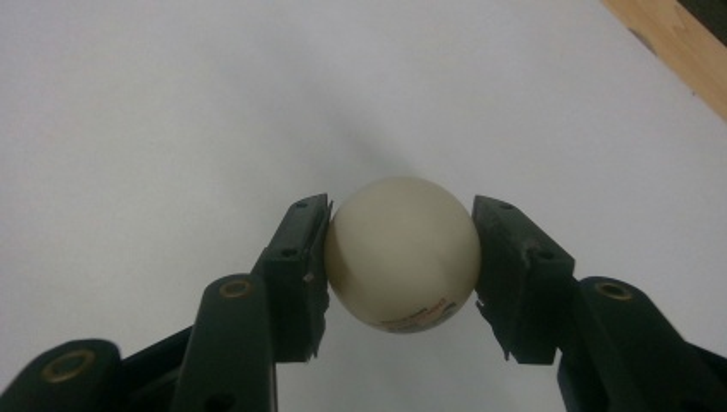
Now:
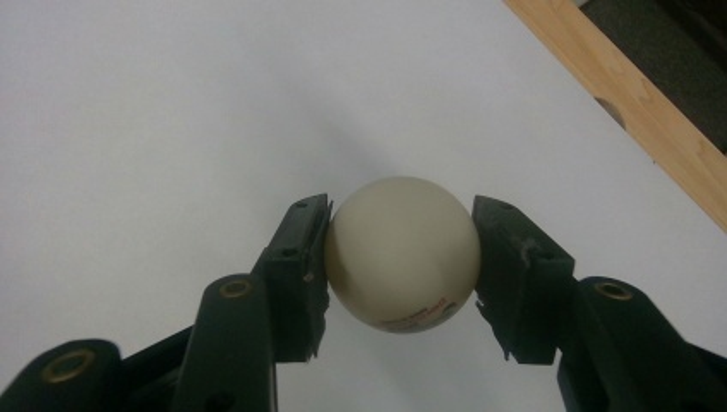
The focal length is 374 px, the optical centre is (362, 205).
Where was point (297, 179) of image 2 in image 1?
[288, 114]
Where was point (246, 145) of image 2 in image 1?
[228, 76]
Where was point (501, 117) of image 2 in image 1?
[518, 45]
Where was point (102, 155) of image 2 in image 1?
[61, 88]
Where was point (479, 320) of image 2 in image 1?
hidden
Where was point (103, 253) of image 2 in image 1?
[67, 197]
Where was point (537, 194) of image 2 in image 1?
[561, 129]
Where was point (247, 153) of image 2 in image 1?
[230, 85]
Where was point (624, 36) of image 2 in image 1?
out of view
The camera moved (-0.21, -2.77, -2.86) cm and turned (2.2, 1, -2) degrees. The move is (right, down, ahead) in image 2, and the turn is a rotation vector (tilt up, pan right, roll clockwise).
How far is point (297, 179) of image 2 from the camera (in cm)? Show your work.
Same point in image 1: (288, 114)
Lens distortion: small
Corrected for the turn = (288, 114) rotated by (-2.2, -1, 2) degrees = (285, 126)
Disparity in y = 126 - 179 = -53 px
Pixels from centre = 126 - 205 = -79 px
Depth = (focal length · move down - pixels from centre · move ahead) / disparity = (374 · (-2.77) - (-79) · (-2.86)) / (-53) = (-1035.98 - 225.94) / (-53) = -1261.92 / (-53) = 23.8 cm
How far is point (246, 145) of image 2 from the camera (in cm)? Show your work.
Same point in image 1: (228, 76)
Lens distortion: small
Corrected for the turn = (228, 76) rotated by (-2.2, -1, 2) degrees = (227, 86)
Disparity in y = 86 - 145 = -59 px
Pixels from centre = 86 - 205 = -119 px
Depth = (focal length · move down - pixels from centre · move ahead) / disparity = (374 · (-2.77) - (-119) · (-2.86)) / (-59) = (-1035.98 - 340.34) / (-59) = -1376.32 / (-59) = 23.3 cm
